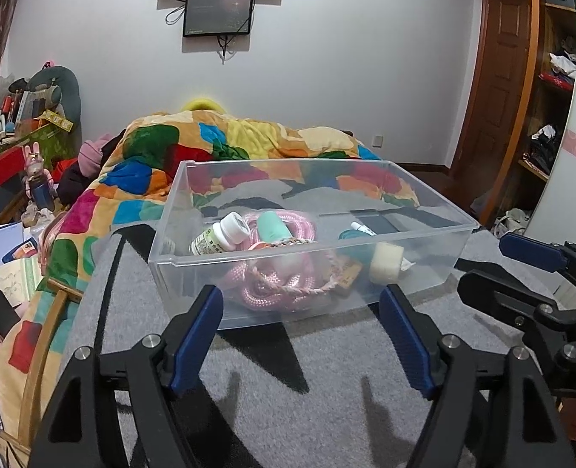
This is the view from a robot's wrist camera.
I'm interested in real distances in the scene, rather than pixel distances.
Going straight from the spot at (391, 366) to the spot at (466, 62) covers 2.636 m.
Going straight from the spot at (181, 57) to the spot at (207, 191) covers 1.500 m.
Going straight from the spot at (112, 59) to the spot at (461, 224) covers 1.857 m.
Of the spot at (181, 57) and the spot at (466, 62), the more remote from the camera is the spot at (466, 62).
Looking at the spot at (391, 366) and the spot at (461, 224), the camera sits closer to the spot at (391, 366).
